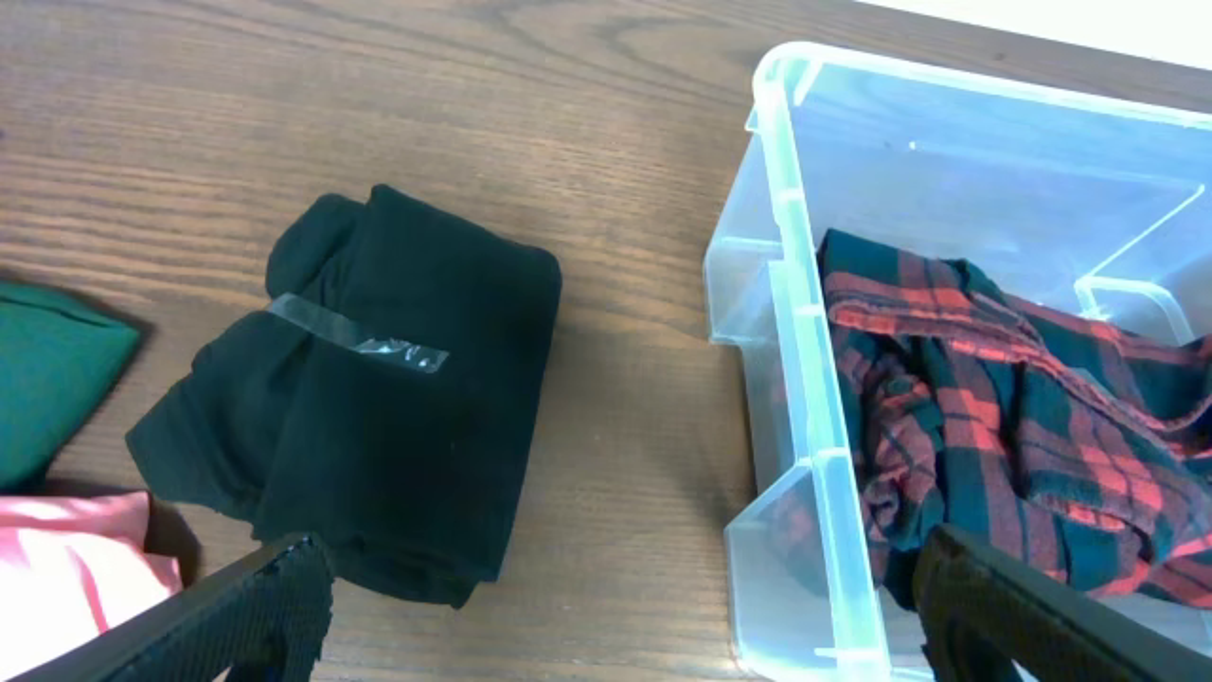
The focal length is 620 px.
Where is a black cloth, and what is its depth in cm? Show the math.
Pixel: (343, 446)
Endpoints: (231, 327), (527, 448)
Span in the image = sqrt((527 - 231)**2 + (448 - 327)**2) = 320 px
Actual span ~ 13.6 cm
Distance = focal length * actual span / span in the image = 620 * 13.6 / 320 = 26.4 cm
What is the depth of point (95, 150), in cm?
33.3
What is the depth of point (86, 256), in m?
0.306
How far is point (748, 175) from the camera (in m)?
0.303
